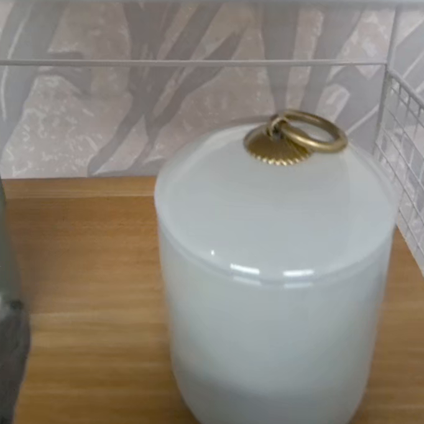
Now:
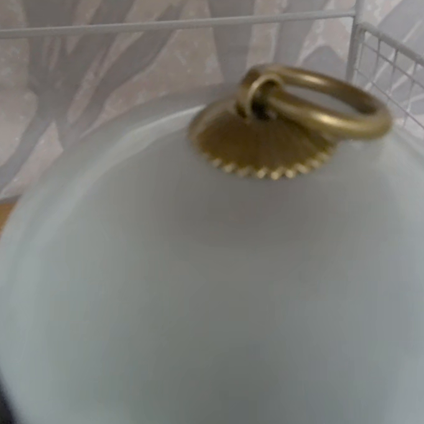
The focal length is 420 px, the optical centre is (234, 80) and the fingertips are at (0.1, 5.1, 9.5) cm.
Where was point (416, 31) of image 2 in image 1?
out of view
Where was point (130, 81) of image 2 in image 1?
[200, 87]
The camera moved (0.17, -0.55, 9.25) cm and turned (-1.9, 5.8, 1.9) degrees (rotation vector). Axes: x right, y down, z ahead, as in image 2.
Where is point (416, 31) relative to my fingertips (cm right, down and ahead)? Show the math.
Match in image 1: out of view, so can't triangulate
Estimated depth ≈ 29.2 cm
Right of the camera ≈ 12.7 cm
Down from the camera ≈ -3.2 cm
From the fingertips = (right, down, depth) − fingertips = (12.7, -3.2, 29.2) − (0.1, 5.1, 9.5) = (12.6, -8.3, 19.7) cm
If I closed now, would that point be between the fingertips? no
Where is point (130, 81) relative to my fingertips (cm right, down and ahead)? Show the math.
Match in image 1: (200, 87)
Lens distortion: small
With the camera's turn undone = (200, 87) rotated by (1.9, -5.8, -1.9) degrees = (157, 75)
Disparity in x = 157 − 130 = 27 px
Pixels from centre = 157 − 234 = -77 px
Depth = (focal length × move right − pixels from centre × move ahead) ÷ disparity = (420 × 0.17 − (-77) × 9.25) ÷ 27 = (71.4 − (-712.25)) ÷ 27 = 783.65 ÷ 27 = 29.0 cm
Right of the camera = (x − centre x) × depth ÷ focal length = (130 − 234) × 29.0 ÷ 420 = -7.2 cm
Down from the camera = (y − centre y) × depth ÷ focal length = (81 − 80) × 29.0 ÷ 420 = 0.1 cm
From the fingertips = (right, down, depth) − fingertips = (-7.2, 0.1, 29.0) − (0.1, 5.1, 9.5) = (-7.3, -5.0, 19.5) cm
If I closed now, would that point be between the fingertips? no
